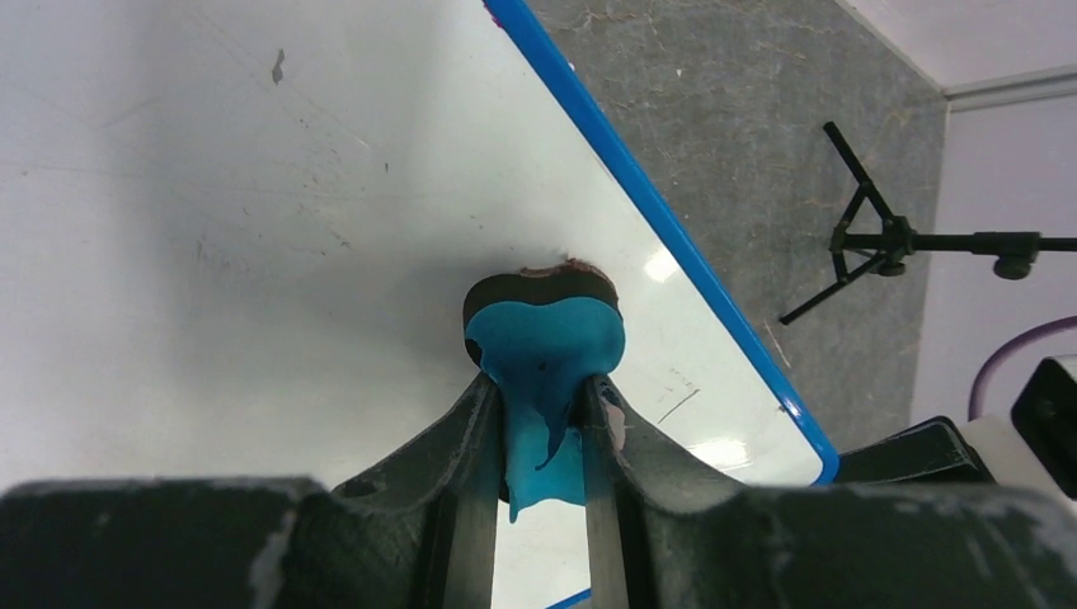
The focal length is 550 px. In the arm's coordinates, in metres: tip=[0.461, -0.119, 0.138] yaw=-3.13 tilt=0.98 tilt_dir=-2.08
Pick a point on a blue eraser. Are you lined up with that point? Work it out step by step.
Blue eraser: pixel (544, 333)
Going straight down, the gripper lands at: (372, 330)
Error right in the picture ≈ -0.013 m, ignoring height (the point only appears right of the landing spot because of the viewpoint)
Error up in the picture ≈ 0.014 m
Picture right, in the arm's axes = (cos(yaw), sin(yaw)) = (cos(-3.13), sin(-3.13)) = (-1.000, -0.012)
Picture up, in the arm's axes = (-sin(yaw), cos(yaw)) = (0.012, -1.000)
Move = error right × picture right + error up × picture up = -0.013 × (-1.000, -0.012) + 0.014 × (0.012, -1.000) = (0.013, -0.014) m
Target = tip + move = (0.461, -0.119) + (0.013, -0.014) = (0.474, -0.133) m
Distance to move = √(0.013² + (-0.014)²) = 0.019 m
Lined up (within 0.02 m)? 0.019 < 0.02, so yes
